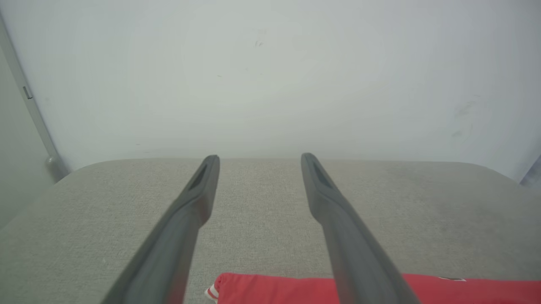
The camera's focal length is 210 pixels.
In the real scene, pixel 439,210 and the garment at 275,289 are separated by 0.345 m, point to point.
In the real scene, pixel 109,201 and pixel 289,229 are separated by 0.307 m, point to point.
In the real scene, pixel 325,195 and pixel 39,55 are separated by 0.846 m, point to point.
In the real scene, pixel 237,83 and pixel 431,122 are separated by 0.676 m, point to point.
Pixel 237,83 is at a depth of 0.611 m.
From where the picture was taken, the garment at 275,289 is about 0.213 m away.
